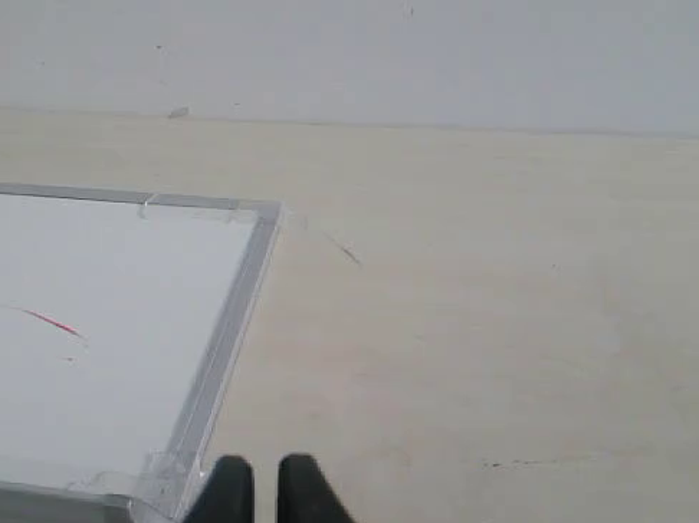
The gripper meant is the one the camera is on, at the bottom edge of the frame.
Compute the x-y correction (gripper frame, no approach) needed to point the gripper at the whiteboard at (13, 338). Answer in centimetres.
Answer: 14.9 cm to the left, 8.2 cm down
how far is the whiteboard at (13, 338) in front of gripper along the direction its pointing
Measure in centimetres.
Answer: 28.4 cm
